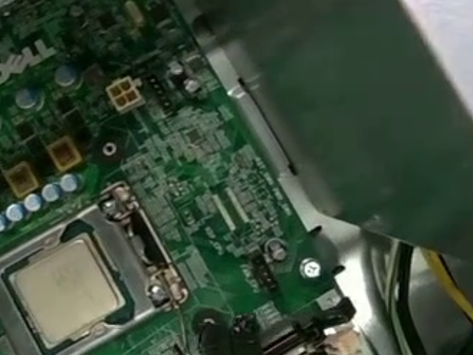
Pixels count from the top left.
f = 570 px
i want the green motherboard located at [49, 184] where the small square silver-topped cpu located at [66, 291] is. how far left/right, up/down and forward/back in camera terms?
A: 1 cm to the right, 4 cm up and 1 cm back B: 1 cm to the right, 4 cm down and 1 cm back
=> B: 1 cm to the right, 4 cm down and 1 cm back
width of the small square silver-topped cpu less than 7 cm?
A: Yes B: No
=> A: Yes
